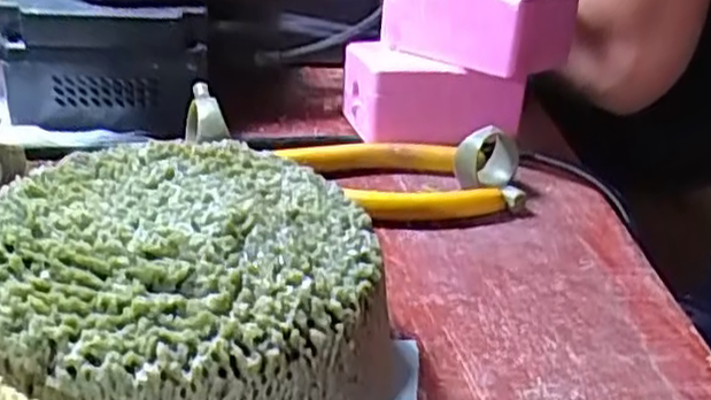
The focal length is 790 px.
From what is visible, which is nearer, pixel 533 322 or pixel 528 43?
pixel 533 322

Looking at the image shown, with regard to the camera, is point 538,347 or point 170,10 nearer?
point 538,347

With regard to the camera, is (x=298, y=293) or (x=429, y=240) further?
(x=429, y=240)

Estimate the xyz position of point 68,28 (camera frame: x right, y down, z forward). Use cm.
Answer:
(-10.8, -6.5, 30.3)

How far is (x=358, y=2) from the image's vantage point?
15.20 inches

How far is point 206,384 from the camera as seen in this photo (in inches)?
6.34

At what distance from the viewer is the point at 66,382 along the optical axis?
0.16 m

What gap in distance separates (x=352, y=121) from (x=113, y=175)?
15.1cm

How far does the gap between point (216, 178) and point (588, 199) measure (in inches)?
6.47

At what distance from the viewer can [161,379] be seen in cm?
15.8

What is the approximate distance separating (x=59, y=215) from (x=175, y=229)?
0.03 metres

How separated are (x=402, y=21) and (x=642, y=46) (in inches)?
5.40

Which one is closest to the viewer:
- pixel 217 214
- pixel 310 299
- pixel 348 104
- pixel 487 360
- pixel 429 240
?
pixel 310 299

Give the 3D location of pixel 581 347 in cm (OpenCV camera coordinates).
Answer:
(6.9, 4.5, 23.6)

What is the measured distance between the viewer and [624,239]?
0.952 ft

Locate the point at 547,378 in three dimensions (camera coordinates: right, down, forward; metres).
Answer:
(0.055, 0.051, 0.222)

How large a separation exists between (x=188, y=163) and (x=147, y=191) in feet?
0.06

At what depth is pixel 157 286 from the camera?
0.578ft

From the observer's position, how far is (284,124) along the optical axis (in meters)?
0.35

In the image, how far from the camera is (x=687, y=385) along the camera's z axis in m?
0.22

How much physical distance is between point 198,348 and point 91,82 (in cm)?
18.4

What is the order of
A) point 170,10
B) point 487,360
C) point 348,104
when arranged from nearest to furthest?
point 487,360
point 170,10
point 348,104

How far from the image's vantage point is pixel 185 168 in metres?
0.22
